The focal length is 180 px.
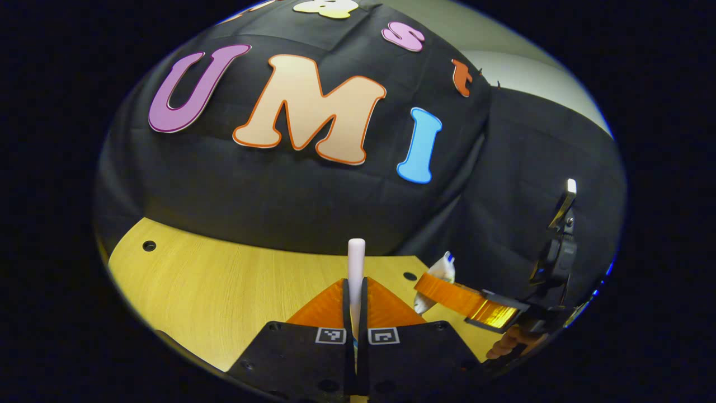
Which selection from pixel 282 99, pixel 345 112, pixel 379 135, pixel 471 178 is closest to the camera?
pixel 282 99

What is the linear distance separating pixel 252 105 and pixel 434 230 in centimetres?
90.8

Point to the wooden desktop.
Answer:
(212,279)

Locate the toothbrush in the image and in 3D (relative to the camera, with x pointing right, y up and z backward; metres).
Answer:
(356, 258), at (-0.002, -0.042, -0.124)

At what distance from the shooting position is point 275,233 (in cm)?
49.6

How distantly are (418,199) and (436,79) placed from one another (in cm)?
56.6

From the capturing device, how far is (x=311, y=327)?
6.4 centimetres

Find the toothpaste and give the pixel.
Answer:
(442,273)

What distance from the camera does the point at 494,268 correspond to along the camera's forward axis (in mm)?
600

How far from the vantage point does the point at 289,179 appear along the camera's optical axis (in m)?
0.444

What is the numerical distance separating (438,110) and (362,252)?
26.48 inches

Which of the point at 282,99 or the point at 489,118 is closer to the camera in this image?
the point at 282,99

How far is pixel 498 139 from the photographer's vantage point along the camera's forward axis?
0.625m

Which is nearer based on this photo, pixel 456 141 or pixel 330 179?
pixel 330 179

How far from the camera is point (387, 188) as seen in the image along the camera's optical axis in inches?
23.10

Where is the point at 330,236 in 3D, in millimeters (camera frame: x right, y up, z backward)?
(-95, -110, -580)

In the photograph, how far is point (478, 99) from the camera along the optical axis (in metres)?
0.594

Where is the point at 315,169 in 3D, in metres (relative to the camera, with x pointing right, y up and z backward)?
(-0.118, 0.115, -0.462)

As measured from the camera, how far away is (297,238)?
533mm

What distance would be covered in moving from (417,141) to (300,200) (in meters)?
0.441
